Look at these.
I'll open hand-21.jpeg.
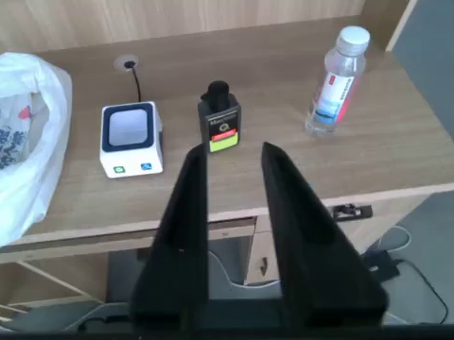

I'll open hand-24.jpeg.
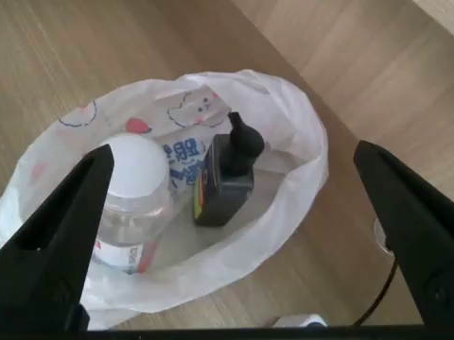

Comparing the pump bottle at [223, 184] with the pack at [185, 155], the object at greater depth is the pack.
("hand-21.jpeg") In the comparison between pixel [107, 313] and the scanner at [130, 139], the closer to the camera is the scanner at [130, 139].
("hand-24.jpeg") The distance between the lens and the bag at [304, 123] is 34.3 cm.
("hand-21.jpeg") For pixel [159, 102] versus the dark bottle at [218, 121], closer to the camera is the dark bottle at [218, 121].
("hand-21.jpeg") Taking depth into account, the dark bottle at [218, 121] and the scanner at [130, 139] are 14.7 cm apart.
